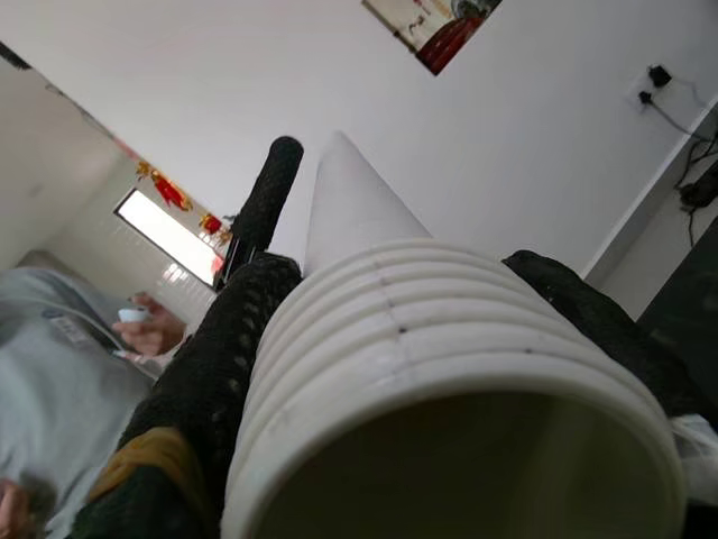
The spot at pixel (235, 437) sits 0.07 m from the camera.
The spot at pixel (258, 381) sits 0.07 m from the camera.
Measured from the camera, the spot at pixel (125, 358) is 0.88 m away.
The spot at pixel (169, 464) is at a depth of 0.06 m.
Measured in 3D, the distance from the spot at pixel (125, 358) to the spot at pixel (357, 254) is 0.95 m.
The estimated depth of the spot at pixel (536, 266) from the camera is 0.09 m.
